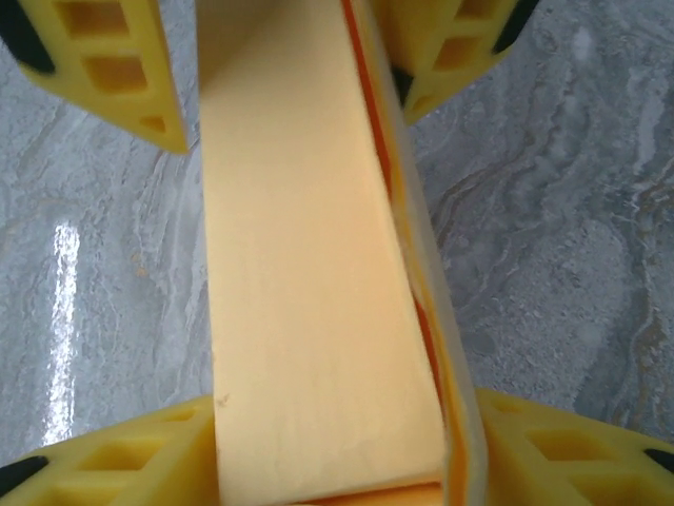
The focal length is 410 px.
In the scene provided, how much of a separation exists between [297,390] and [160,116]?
0.071 meters

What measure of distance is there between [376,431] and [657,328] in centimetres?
20.3

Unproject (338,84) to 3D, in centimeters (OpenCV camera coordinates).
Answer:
(0.0, -3.6, 8.7)

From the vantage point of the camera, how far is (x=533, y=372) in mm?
184

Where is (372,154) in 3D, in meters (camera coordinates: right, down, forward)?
(0.007, -0.019, 0.081)

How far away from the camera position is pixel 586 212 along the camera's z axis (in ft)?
0.727

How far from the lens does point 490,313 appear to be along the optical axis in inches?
7.59

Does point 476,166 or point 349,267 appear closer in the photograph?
point 349,267

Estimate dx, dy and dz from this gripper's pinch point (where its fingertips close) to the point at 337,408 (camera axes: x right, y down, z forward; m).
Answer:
(-0.001, -0.010, -0.026)

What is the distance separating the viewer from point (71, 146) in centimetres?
20.0

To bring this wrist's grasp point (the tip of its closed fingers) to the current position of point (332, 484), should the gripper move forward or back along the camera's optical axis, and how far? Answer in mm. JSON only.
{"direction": "back", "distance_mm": 30}

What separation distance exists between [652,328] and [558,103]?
0.458ft

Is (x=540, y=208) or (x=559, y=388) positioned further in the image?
(x=540, y=208)

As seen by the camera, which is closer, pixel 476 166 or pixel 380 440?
pixel 380 440

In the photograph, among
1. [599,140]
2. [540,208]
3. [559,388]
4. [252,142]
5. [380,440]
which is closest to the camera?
[380,440]

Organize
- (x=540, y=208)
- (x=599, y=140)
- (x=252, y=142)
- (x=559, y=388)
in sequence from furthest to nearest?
1. (x=599, y=140)
2. (x=540, y=208)
3. (x=559, y=388)
4. (x=252, y=142)

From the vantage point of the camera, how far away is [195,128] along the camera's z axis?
0.701 ft

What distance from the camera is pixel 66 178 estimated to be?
19.3 centimetres

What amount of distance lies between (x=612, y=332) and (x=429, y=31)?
175 mm

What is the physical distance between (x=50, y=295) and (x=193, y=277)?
0.059 m

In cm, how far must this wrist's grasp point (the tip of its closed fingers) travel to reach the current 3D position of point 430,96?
8.5

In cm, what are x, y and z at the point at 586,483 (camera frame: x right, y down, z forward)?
(3.5, 3.3, 5.8)

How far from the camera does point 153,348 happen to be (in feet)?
0.555

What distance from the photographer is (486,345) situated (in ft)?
0.613

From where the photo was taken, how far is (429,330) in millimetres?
69

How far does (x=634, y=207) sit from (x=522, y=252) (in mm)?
79

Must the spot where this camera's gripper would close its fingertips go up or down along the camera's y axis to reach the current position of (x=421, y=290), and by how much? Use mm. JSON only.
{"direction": "up", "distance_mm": 29}
